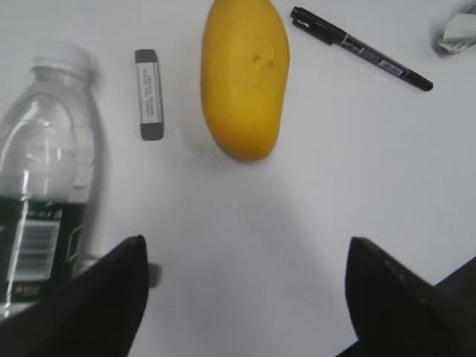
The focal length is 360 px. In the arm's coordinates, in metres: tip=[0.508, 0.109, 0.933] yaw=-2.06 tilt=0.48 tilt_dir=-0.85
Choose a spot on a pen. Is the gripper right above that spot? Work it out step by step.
Pen: pixel (329, 33)
Spot straight below the gripper: (204, 228)
Error right in the image ≈ 0.098 m
Error up in the image ≈ 0.158 m
Image right, in the arm's axes = (cos(yaw), sin(yaw)) = (cos(-2.06), sin(-2.06)) = (-0.470, -0.883)
Image up, in the arm's axes = (-sin(yaw), cos(yaw)) = (0.883, -0.470)
Move = error right × image right + error up × image up = 0.098 × (-0.470, -0.883) + 0.158 × (0.883, -0.470) = (0.093, -0.161) m
Target = tip + move = (0.508, 0.109) + (0.093, -0.161) = (0.601, -0.052) m
Length of the move = √(0.093² + (-0.161)²) = 0.186 m
Lined up (within 0.02 m)? 0.186 ≥ 0.02, so no
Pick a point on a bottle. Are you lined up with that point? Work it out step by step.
Bottle: pixel (47, 141)
Spot straight below the gripper: (204, 228)
Error right in the image ≈ -0.096 m
Error up in the image ≈ 0.054 m
Image right, in the arm's axes = (cos(yaw), sin(yaw)) = (cos(-2.06), sin(-2.06)) = (-0.470, -0.883)
Image up, in the arm's axes = (-sin(yaw), cos(yaw)) = (0.883, -0.470)
Move = error right × image right + error up × image up = -0.096 × (-0.470, -0.883) + 0.054 × (0.883, -0.470) = (0.093, 0.059) m
Target = tip + move = (0.508, 0.109) + (0.093, 0.059) = (0.601, 0.168) m
Length of the move = √(0.093² + 0.059²) = 0.110 m
Lined up (within 0.02 m)? 0.110 ≥ 0.02, so no
